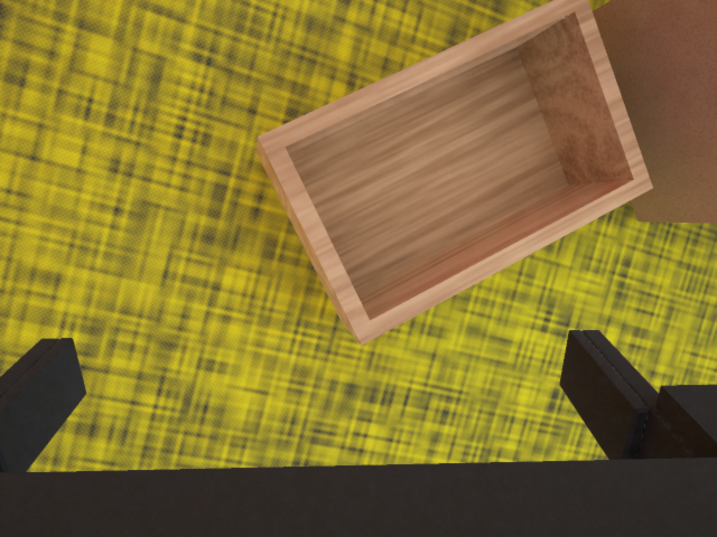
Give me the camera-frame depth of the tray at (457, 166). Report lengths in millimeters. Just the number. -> 253
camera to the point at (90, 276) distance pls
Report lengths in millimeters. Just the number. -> 226
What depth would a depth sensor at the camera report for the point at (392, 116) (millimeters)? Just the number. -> 244
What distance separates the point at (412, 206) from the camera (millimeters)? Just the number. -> 251
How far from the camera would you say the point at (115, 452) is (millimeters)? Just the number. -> 237
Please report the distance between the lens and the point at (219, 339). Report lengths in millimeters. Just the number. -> 241
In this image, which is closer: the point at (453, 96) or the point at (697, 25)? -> point at (697, 25)
